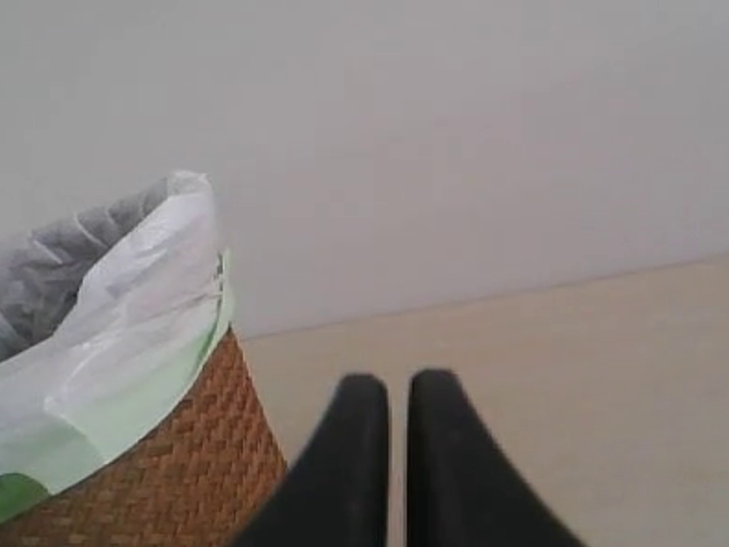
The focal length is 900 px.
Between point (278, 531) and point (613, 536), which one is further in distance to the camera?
point (613, 536)

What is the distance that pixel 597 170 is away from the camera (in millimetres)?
700

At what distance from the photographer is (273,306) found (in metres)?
0.92

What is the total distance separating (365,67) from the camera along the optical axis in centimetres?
72.9

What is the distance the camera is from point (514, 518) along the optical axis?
0.273 ft

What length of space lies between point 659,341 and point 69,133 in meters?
0.59

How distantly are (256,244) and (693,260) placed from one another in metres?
0.40

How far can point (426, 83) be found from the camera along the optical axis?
0.72 meters

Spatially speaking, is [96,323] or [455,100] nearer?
[96,323]

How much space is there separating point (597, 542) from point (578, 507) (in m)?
0.03

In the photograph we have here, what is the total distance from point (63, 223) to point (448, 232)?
0.33m

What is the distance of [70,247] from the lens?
599 mm

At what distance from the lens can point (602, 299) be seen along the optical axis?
724 mm

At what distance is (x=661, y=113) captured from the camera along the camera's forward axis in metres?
0.66

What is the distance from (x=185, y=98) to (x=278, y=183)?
4.49 inches

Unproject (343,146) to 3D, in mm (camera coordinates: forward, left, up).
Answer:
(780, 18, 110)

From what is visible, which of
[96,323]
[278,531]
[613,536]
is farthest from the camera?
[613,536]

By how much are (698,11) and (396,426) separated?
0.58 meters

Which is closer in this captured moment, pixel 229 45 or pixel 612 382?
pixel 612 382

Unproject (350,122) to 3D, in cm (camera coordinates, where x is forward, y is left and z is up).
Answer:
(76.5, 1.2, 12.8)

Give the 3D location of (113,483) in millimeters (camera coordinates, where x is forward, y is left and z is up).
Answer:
(414, 109, -91)

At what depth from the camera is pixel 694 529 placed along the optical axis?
481mm

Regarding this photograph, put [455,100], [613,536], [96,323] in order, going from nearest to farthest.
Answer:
[96,323]
[613,536]
[455,100]
